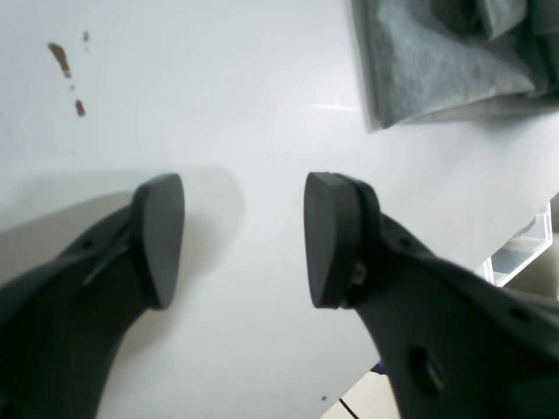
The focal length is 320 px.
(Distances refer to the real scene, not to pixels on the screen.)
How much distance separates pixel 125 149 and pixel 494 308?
0.121 m

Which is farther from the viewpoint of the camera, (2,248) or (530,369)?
(2,248)

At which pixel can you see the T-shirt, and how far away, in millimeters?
(432,63), 183 millimeters

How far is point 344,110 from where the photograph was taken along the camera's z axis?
0.170m

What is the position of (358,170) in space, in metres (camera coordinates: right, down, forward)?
(0.043, -0.021, 0.178)

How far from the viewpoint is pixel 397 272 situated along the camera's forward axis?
78mm

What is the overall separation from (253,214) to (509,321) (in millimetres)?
105

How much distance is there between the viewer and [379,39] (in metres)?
0.171

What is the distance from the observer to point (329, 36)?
0.161m

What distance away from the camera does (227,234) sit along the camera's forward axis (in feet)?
0.462

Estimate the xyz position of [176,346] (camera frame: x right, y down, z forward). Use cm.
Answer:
(-4.4, 5.9, 13.2)

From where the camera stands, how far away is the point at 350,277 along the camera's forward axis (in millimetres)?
85

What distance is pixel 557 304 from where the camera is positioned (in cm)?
26.5

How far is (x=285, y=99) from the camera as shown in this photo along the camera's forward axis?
15.2 centimetres

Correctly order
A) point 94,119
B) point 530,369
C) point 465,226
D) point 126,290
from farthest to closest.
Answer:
point 465,226
point 94,119
point 126,290
point 530,369

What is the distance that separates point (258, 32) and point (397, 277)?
0.122 m
